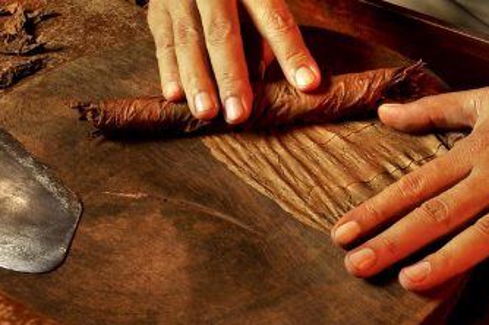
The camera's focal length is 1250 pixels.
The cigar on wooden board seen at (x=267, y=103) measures 2.4 cm across.
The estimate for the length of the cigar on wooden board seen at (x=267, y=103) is 19.7 cm.
